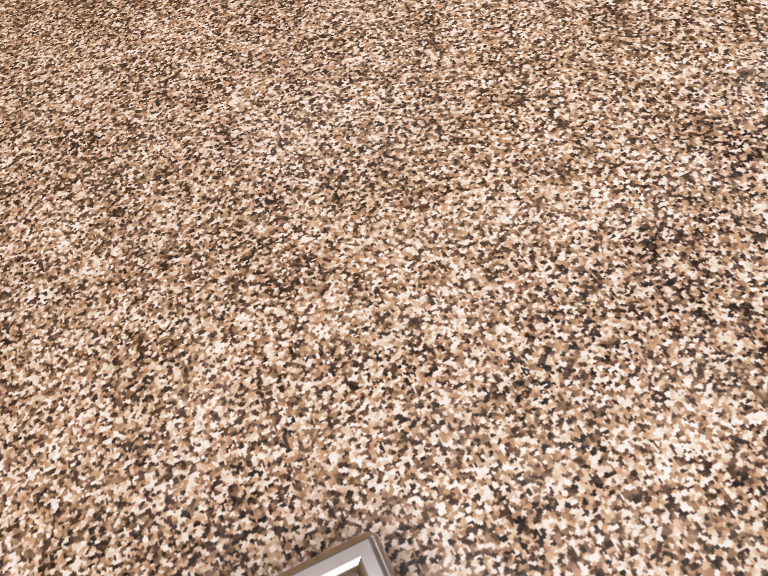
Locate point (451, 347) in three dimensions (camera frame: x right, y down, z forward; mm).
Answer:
(48, 42, 511)

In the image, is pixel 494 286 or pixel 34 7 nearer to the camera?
pixel 494 286

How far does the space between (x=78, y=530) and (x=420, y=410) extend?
23.9 cm

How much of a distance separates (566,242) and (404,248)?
0.124 metres

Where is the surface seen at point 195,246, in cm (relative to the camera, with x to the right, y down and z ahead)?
(-15.5, -3.4, 59.3)

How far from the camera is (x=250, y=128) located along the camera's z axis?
662mm

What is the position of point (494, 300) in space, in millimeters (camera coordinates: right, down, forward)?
(81, 9, 528)

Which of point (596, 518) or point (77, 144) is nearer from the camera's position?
point (596, 518)

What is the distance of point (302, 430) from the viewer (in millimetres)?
491

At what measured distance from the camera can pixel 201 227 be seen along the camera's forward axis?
603 mm

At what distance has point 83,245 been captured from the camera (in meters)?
0.609

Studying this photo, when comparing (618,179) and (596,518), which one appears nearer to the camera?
(596,518)

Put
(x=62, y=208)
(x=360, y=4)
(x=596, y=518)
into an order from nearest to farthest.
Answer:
(x=596, y=518) → (x=62, y=208) → (x=360, y=4)

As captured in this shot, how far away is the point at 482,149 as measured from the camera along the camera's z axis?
611 mm

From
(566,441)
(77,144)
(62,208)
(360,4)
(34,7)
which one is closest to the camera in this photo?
(566,441)

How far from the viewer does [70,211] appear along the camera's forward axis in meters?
0.633

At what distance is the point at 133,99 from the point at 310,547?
477mm

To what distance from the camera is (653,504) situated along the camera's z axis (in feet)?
1.428

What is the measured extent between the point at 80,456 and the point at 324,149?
317mm

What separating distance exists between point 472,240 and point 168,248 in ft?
0.820

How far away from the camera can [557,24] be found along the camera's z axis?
687 millimetres

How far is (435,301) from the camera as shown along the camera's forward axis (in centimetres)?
53.4

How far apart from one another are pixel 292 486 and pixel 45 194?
14.63 inches
